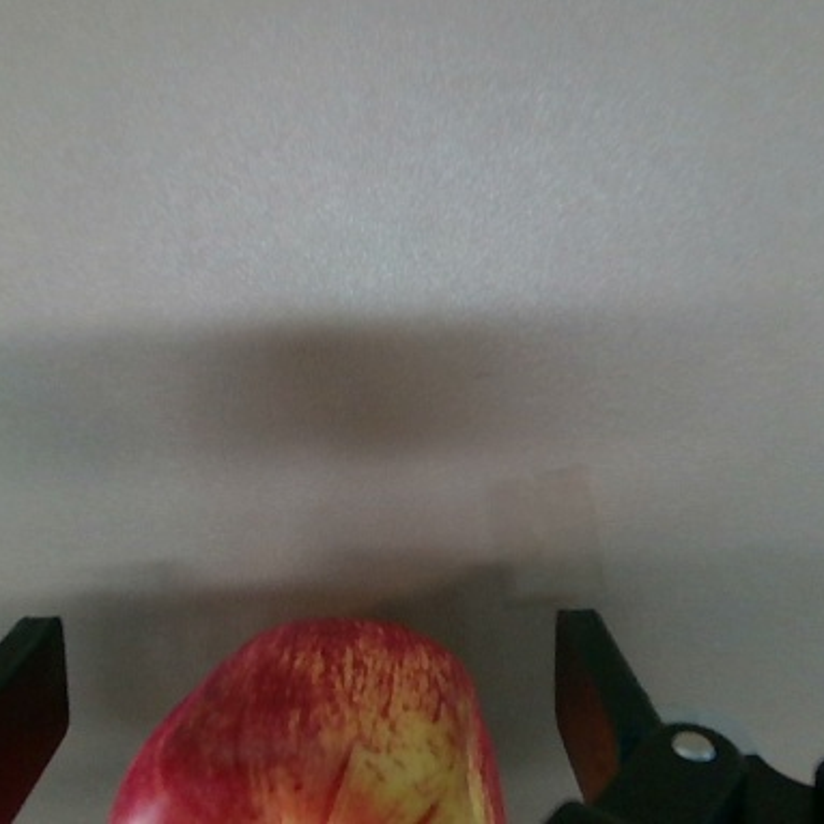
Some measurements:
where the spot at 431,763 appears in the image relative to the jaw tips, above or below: below
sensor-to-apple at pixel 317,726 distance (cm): 14
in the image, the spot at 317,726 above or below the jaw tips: below
